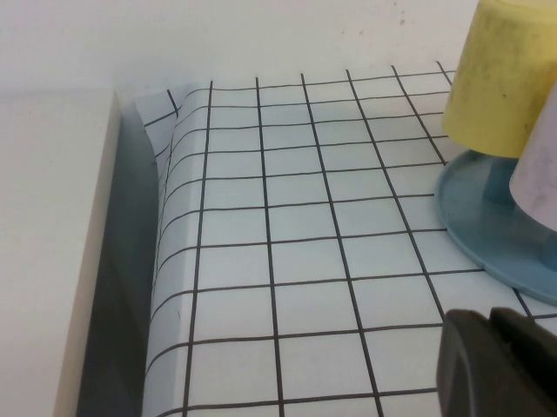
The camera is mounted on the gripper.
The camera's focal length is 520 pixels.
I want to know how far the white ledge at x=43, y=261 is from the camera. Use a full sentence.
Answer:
The camera depth at the white ledge at x=43, y=261 is 36.5 cm.
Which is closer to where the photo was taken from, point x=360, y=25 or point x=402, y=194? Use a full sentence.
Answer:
In this photo, of point x=360, y=25 and point x=402, y=194, the one closer to the camera is point x=402, y=194.
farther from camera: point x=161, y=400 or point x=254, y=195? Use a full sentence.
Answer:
From the camera's viewpoint, the farther of point x=161, y=400 and point x=254, y=195 is point x=254, y=195.
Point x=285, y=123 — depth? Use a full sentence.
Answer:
In camera coordinates, point x=285, y=123 has a depth of 50.3 cm.
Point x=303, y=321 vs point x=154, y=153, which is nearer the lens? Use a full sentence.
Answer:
Of point x=303, y=321 and point x=154, y=153, the one in front from the camera's view is point x=303, y=321.
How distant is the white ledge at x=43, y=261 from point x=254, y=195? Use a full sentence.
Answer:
The distance of point x=254, y=195 from the white ledge at x=43, y=261 is about 16.0 cm.
